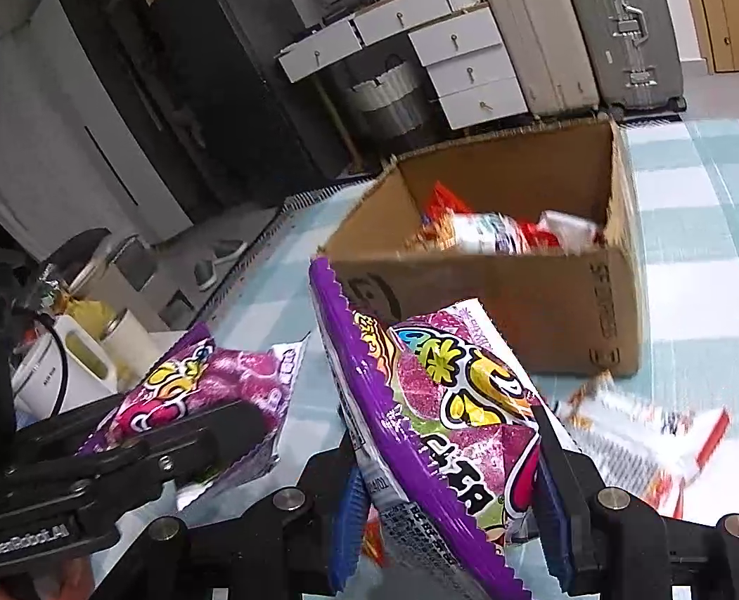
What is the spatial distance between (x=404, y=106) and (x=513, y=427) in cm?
190.7

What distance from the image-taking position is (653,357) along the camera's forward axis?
219mm

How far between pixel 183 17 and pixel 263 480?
90.00 inches

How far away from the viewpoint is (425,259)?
0.227m

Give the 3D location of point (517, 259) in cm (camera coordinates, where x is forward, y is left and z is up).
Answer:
(19.6, -6.9, 2.0)

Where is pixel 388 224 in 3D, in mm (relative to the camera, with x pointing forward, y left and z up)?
(356, -15, 63)

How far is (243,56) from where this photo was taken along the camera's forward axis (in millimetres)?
1771

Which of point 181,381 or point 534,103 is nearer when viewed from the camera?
point 181,381

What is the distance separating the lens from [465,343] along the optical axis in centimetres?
11.7

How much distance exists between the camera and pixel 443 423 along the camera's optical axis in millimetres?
94

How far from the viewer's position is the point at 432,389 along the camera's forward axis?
4.01 inches

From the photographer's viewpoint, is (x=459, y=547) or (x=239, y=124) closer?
(x=459, y=547)

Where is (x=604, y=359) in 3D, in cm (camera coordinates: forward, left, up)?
(21.6, -13.1, -3.4)

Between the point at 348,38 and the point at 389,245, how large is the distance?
1601 mm

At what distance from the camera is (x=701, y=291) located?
0.751 feet

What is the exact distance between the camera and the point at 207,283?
2.036m

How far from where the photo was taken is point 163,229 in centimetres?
310.5

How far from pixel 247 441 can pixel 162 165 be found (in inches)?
119.04

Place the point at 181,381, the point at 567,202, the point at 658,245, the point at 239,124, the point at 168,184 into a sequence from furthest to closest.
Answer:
1. the point at 168,184
2. the point at 239,124
3. the point at 567,202
4. the point at 658,245
5. the point at 181,381

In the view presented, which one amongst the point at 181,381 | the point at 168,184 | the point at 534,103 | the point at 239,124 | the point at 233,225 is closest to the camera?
the point at 181,381

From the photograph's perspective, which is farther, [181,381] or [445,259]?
[445,259]

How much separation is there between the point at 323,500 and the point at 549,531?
46mm

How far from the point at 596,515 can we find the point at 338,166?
7.446 ft
